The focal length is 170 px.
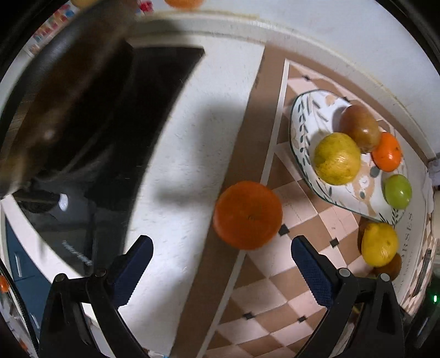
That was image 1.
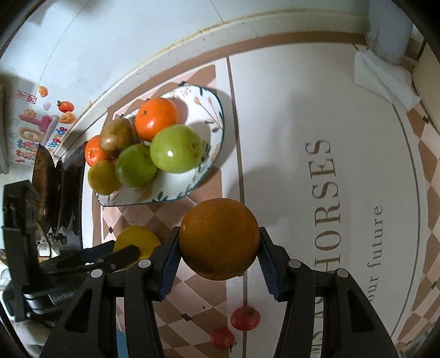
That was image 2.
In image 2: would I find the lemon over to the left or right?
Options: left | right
left
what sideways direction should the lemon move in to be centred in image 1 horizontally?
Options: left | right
left
